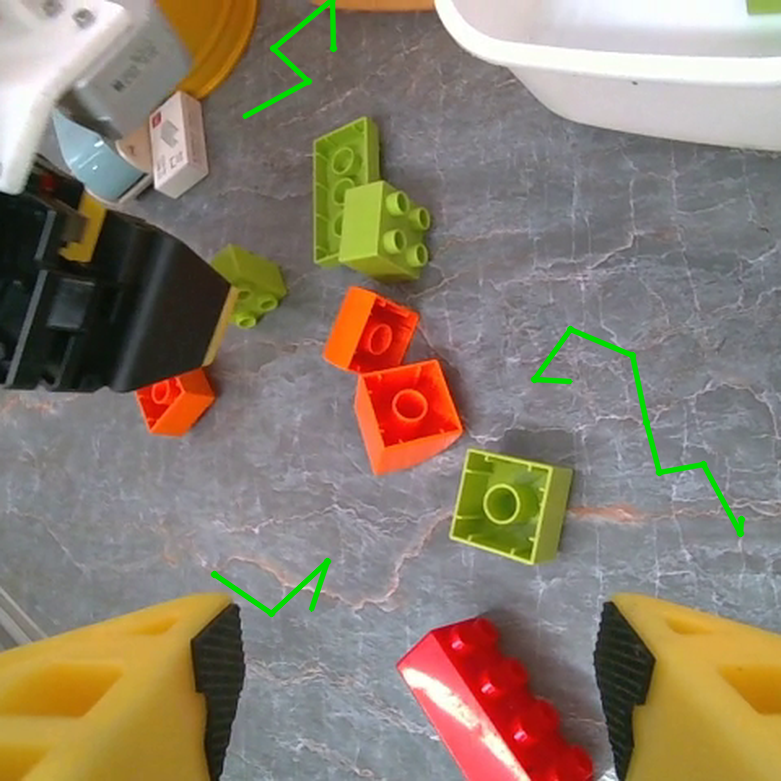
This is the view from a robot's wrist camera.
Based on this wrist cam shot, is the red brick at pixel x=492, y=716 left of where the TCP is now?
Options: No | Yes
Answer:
No
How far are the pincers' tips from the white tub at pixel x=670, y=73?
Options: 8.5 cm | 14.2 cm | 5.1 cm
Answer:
14.2 cm
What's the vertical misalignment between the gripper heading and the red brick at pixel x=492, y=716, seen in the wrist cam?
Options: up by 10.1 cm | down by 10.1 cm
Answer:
down by 10.1 cm
